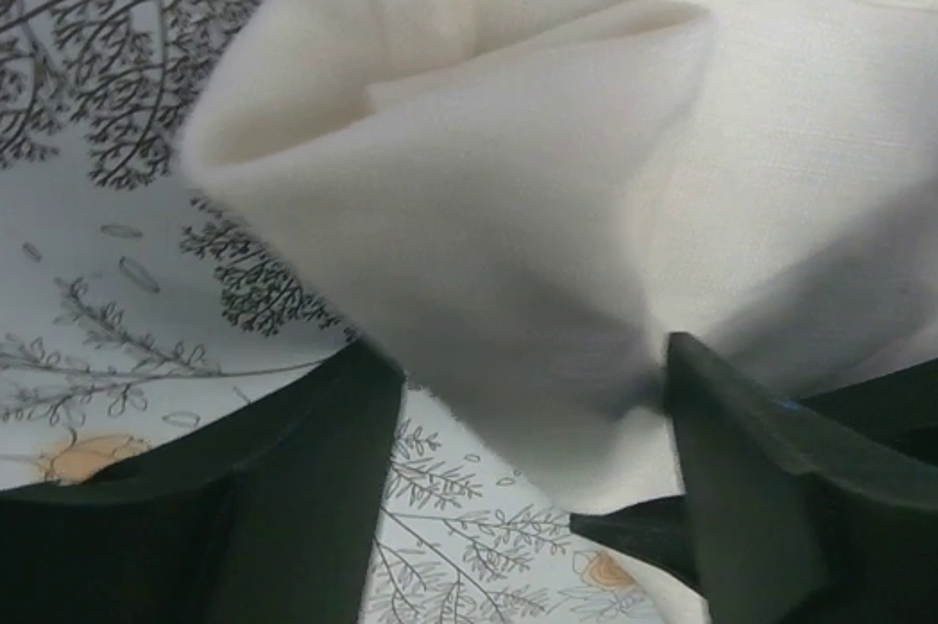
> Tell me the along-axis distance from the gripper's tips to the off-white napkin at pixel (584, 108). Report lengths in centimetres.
1.1 cm.
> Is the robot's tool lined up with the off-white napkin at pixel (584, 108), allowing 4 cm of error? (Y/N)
N.
